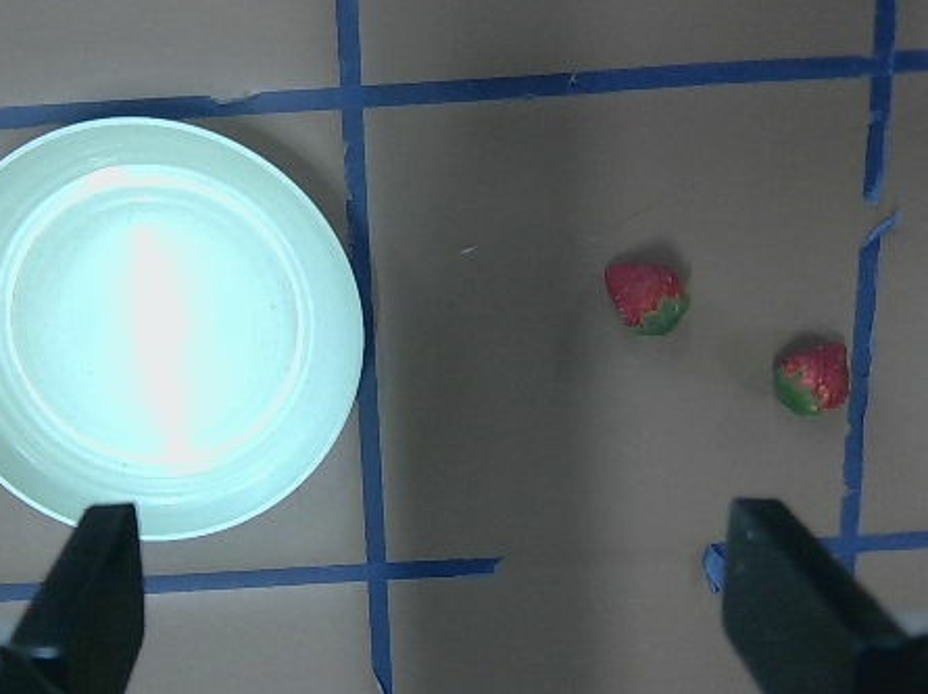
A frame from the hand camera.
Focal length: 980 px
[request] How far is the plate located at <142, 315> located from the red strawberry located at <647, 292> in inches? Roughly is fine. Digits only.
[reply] 9
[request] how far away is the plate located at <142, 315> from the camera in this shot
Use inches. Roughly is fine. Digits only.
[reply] 18
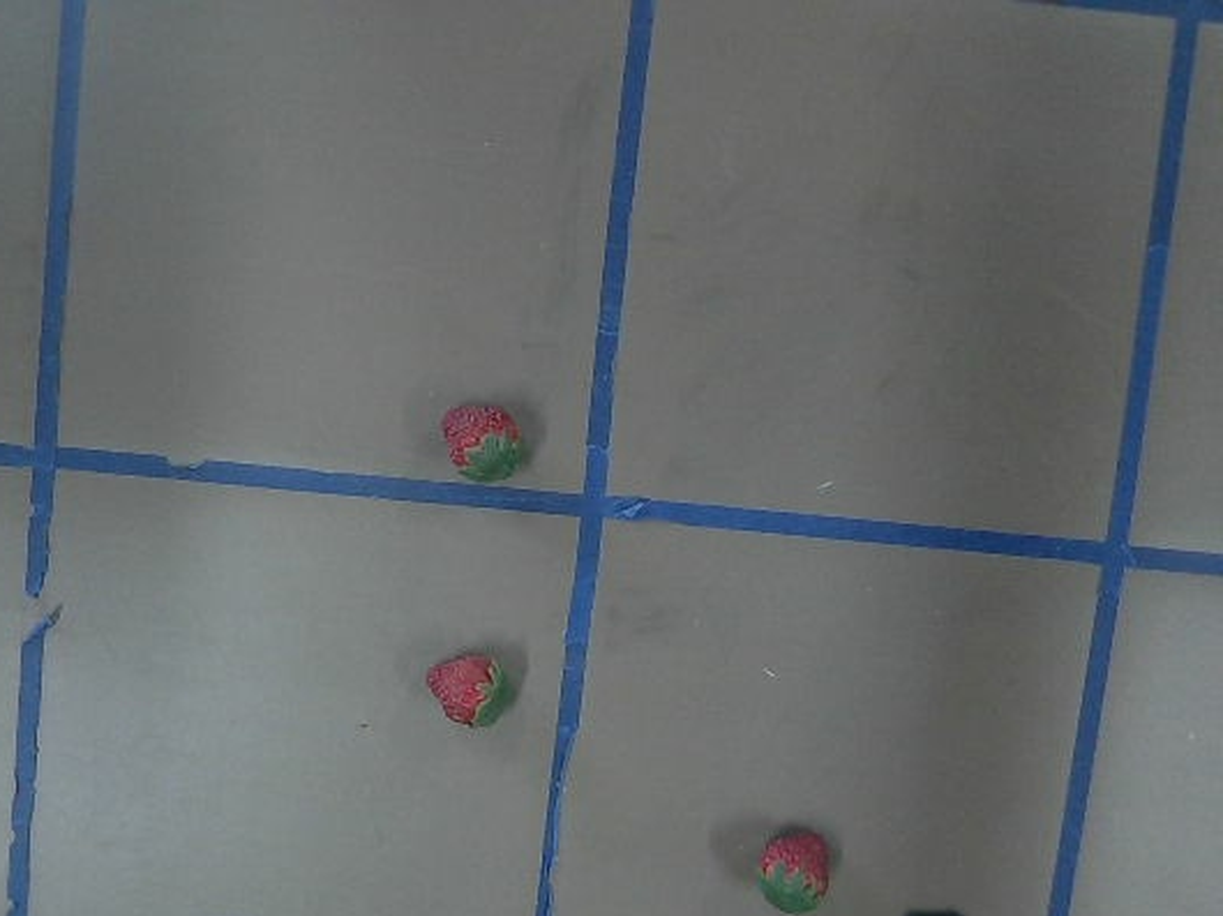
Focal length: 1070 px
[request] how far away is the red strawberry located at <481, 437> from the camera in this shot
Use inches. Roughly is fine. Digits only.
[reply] 17
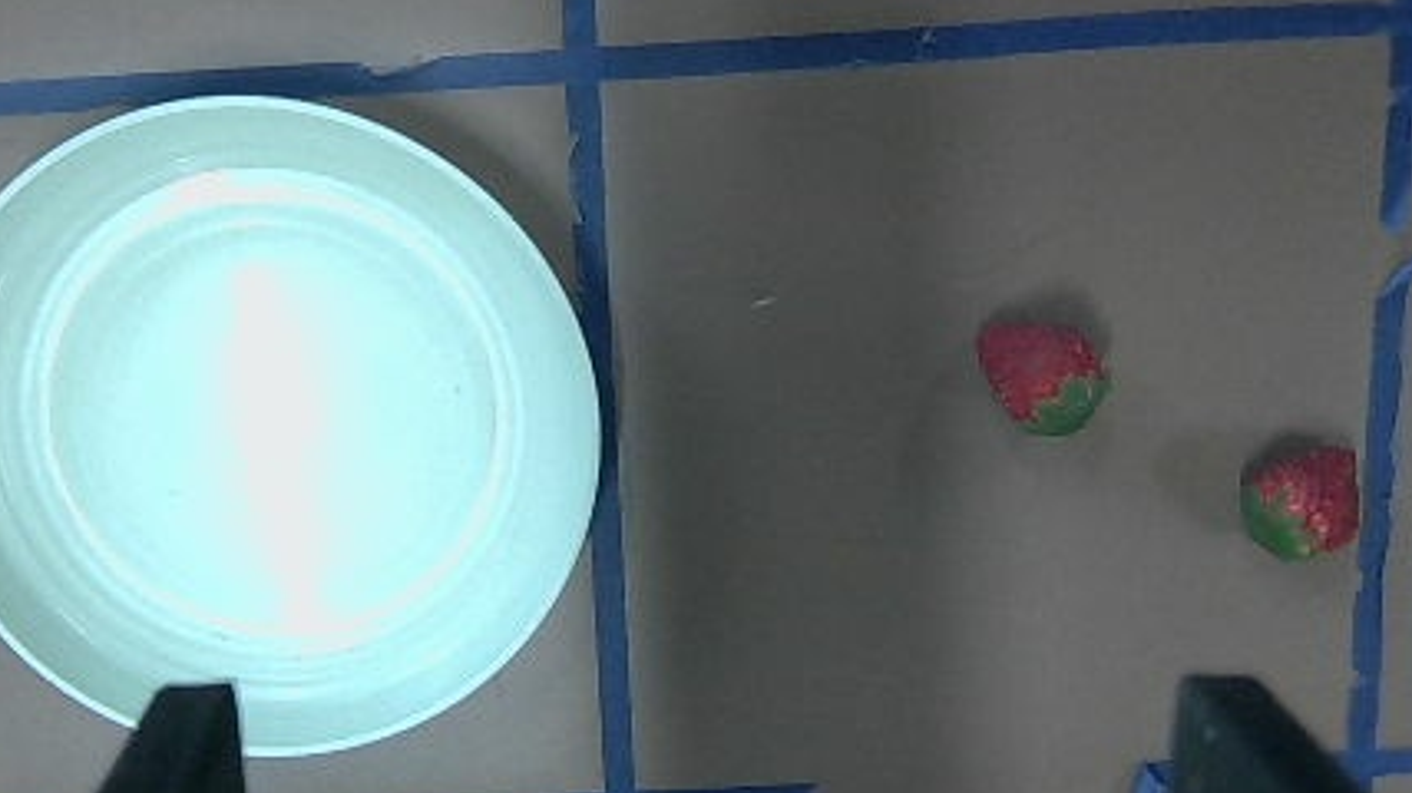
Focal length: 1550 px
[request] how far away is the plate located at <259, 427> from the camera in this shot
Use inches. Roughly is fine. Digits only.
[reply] 18
